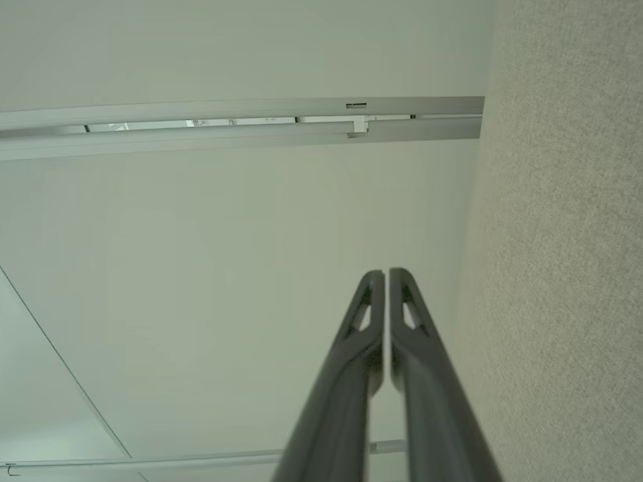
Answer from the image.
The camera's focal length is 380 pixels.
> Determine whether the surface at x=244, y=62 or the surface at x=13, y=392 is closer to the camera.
the surface at x=244, y=62
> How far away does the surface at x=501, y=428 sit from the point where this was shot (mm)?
309 millimeters
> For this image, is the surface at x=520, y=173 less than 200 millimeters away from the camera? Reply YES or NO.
NO
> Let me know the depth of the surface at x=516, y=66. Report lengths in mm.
282 millimeters
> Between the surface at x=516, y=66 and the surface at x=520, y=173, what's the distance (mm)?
87 millimeters
